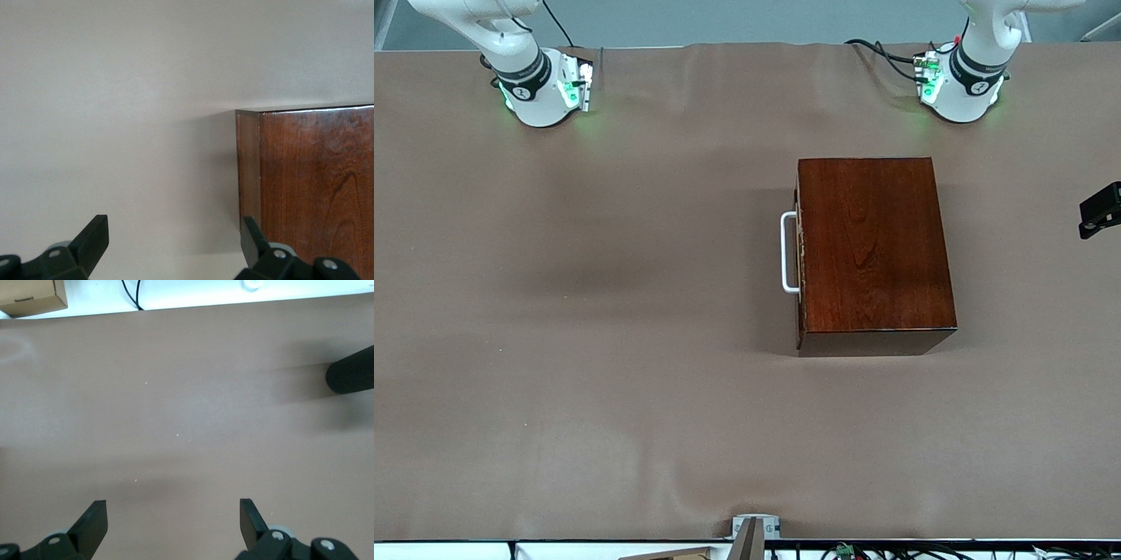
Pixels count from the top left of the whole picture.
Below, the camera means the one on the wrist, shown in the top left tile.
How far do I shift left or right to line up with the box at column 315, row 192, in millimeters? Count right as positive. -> 232
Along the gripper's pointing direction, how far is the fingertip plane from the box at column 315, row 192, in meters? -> 0.226
